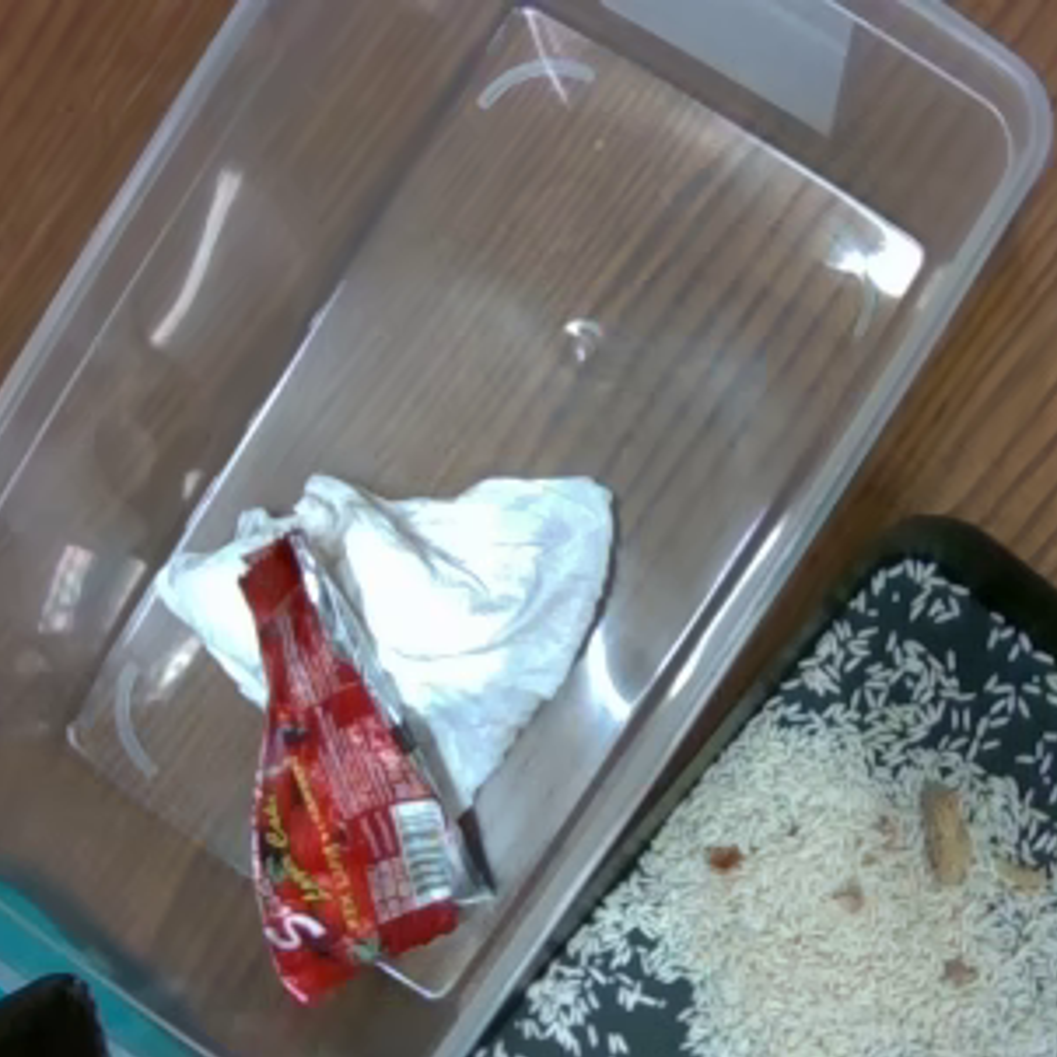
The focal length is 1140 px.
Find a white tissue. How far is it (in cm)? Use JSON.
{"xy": [470, 572], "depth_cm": 34.7}
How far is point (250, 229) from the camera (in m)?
0.32
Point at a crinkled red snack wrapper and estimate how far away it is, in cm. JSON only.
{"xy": [362, 862], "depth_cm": 34.2}
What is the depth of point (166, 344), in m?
0.32
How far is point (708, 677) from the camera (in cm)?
27.3
